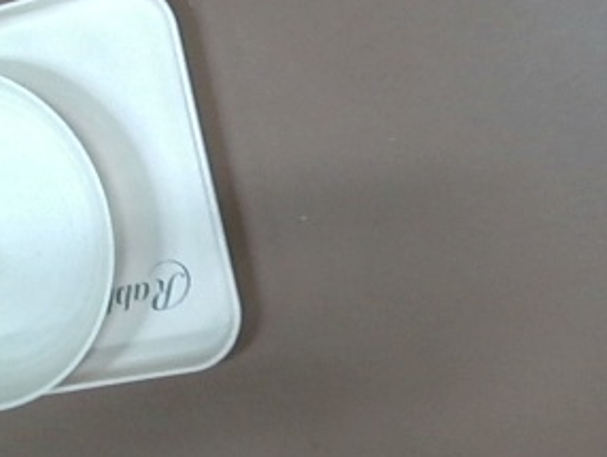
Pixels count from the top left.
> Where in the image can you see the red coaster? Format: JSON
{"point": null}
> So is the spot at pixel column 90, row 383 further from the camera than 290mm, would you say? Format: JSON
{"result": true}
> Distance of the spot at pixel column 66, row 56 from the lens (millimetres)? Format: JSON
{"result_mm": 457}
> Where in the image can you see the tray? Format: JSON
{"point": [179, 147]}
